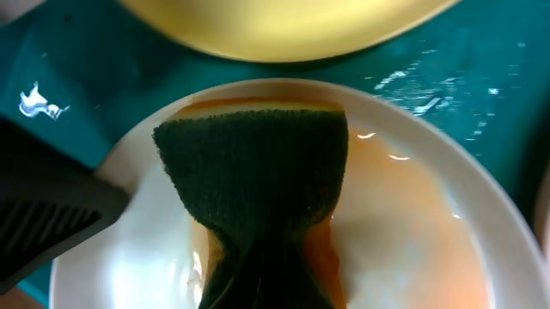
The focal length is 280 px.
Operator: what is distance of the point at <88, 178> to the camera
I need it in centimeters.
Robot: approximately 9.6 centimeters
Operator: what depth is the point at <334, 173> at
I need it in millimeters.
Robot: approximately 88 millimeters
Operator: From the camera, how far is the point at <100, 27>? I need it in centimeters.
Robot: approximately 13.1 centimeters
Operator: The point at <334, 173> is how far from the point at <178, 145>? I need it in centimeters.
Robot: approximately 4.9 centimeters
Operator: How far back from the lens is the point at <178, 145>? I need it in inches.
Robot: approximately 3.3 inches
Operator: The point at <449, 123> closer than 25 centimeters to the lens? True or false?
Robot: true
